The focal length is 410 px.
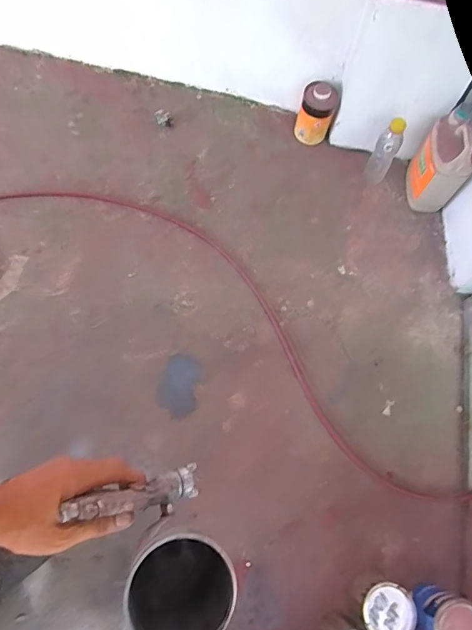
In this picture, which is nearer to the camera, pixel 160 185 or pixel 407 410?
pixel 407 410

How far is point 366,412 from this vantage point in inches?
41.05

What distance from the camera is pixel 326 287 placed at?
1.162 m

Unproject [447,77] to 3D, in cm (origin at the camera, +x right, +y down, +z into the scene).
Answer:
(55.8, -62.8, 108.8)

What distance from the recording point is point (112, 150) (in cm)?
128.8

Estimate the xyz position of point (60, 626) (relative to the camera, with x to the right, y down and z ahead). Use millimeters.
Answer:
(-359, 640, 841)

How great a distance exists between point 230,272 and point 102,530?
0.827 m

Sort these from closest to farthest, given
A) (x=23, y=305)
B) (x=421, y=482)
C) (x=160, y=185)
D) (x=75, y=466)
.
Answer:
(x=75, y=466)
(x=421, y=482)
(x=23, y=305)
(x=160, y=185)

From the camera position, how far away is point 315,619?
885 mm

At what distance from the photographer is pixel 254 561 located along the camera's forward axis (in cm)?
91.2

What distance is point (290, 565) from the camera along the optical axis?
2.993 feet

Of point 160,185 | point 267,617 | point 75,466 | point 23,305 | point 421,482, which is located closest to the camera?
point 75,466

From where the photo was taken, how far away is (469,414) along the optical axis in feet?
3.456

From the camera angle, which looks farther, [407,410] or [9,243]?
[9,243]

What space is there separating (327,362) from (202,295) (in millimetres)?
381

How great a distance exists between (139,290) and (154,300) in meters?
0.055

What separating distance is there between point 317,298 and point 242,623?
78.7cm

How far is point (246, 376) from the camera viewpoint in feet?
3.451

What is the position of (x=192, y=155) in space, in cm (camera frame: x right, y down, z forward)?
(-13.3, -49.4, 128.4)

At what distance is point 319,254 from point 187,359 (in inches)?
19.33

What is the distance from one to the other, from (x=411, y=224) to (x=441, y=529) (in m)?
0.850

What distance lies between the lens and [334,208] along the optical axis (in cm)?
126.9
